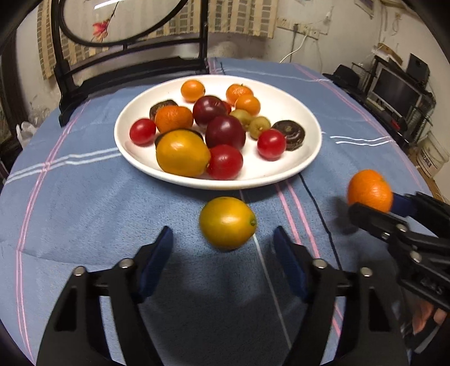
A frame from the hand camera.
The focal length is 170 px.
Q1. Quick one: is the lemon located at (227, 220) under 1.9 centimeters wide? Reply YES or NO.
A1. NO

